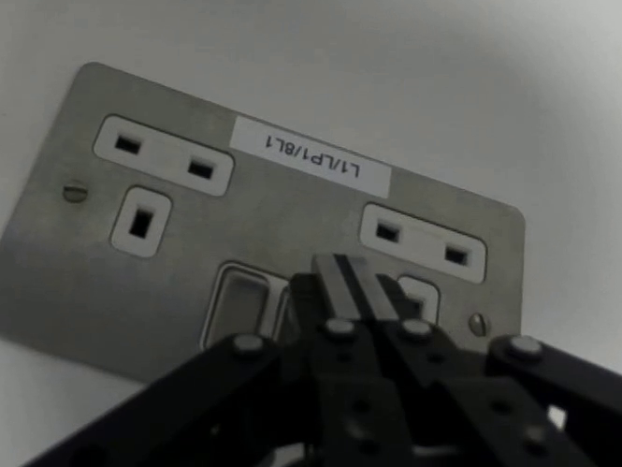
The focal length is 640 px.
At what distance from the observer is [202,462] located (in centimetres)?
10.2

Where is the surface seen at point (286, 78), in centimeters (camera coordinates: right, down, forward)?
(-0.8, -5.0, 20.7)

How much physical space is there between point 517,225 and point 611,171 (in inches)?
1.84

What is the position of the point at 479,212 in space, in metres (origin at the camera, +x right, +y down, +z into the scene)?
(0.052, -0.007, 0.211)

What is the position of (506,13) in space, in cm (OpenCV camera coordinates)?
(7.2, -8.2, 25.1)

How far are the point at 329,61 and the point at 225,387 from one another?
0.139m

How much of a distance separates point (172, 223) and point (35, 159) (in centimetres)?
4.2

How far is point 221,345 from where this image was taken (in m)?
0.120

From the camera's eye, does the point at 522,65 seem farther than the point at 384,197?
Yes

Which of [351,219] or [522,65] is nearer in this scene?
[351,219]

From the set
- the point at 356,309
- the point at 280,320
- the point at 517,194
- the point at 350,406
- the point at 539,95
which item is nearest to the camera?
the point at 350,406

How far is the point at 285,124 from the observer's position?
0.200m

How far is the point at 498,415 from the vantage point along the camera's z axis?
0.325 feet

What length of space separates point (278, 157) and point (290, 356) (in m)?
0.084

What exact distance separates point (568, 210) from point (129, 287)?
144mm

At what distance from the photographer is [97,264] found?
0.536ft

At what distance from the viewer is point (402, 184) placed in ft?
0.674

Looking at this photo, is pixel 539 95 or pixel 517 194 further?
pixel 539 95

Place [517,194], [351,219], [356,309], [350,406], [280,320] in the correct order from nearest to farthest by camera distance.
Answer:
[350,406], [356,309], [280,320], [351,219], [517,194]

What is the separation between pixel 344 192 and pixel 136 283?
0.228 feet

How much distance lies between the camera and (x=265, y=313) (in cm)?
17.4

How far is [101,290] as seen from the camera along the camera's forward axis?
6.35 inches

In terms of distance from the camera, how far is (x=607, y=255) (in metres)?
0.221
